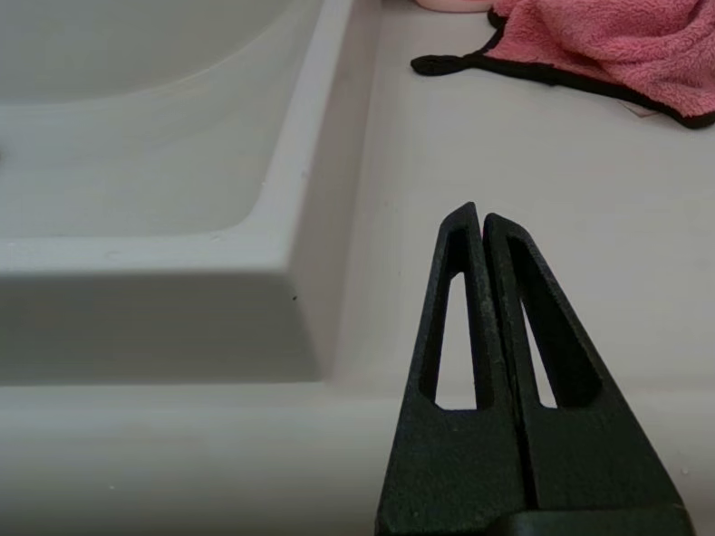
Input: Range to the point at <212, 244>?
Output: 0.173m.
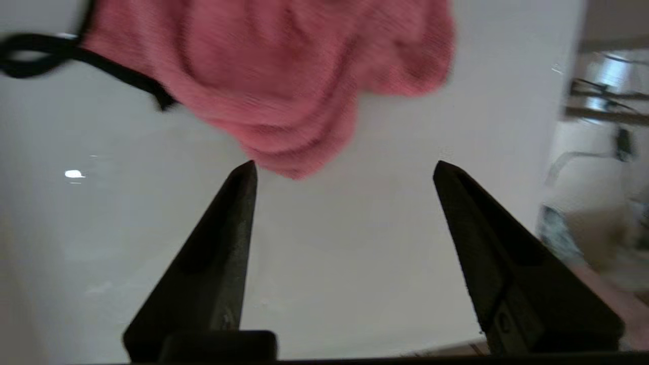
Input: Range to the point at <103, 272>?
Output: 0.209m.
